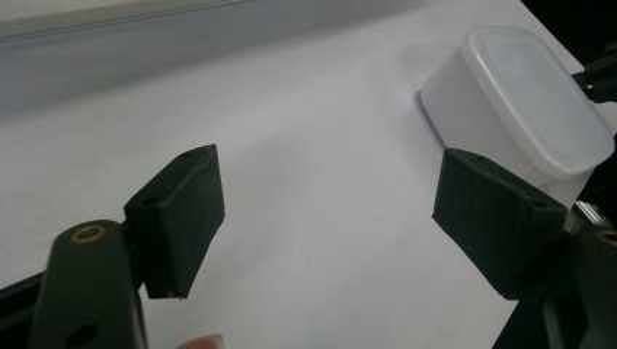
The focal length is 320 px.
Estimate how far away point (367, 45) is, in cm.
28.1
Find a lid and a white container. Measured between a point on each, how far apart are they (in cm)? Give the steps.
Lid: at (553, 121), depth: about 21.5 cm
White container: at (512, 112), depth: about 20.6 cm
Offset in the image plane: about 3.4 cm
Depth offset = 21.5 - 20.6 = 0.9 cm
Distance = sqrt(offset in the image plane^2 + depth offset^2) = sqrt(3.4^2 + 0.9^2) = 3.5 cm
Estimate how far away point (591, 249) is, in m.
0.063
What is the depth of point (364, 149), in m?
0.228
